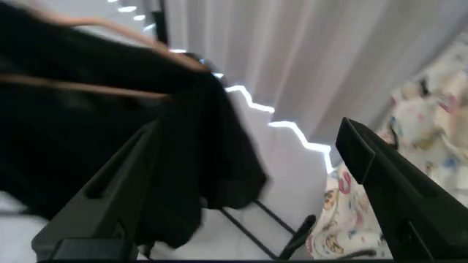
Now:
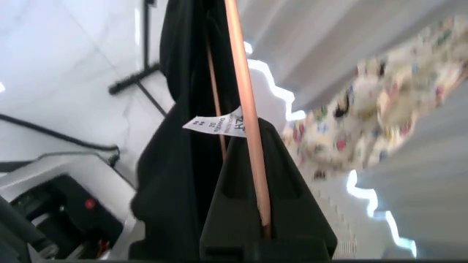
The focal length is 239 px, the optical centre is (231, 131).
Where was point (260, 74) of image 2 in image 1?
[289, 132]
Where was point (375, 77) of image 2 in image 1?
[419, 98]
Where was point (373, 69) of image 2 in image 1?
[413, 91]
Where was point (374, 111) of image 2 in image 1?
[434, 137]
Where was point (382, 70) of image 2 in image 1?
[424, 89]
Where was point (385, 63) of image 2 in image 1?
[426, 80]
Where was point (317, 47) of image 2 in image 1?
[340, 91]
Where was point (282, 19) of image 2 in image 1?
[296, 74]
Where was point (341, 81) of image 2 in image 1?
[378, 119]
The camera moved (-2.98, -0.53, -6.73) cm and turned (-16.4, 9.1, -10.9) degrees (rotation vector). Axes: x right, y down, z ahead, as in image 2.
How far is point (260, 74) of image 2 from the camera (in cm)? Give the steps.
In image 1: (289, 132)
Lens distortion: small
Without the rotation = (289, 132) rotated by (16.4, -9.1, 10.9) degrees = (257, 71)
Shift in x = 257 − 260 = -3 px, too small to triangulate
Depth by eye ≈ 150.5 cm
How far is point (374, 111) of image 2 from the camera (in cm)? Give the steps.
In image 1: (434, 137)
Lens distortion: small
Without the rotation = (434, 137) rotated by (16.4, -9.1, 10.9) degrees = (380, 103)
Shift in y = 103 − 111 = -8 px, too small to triangulate
Depth by eye ≈ 41.0 cm
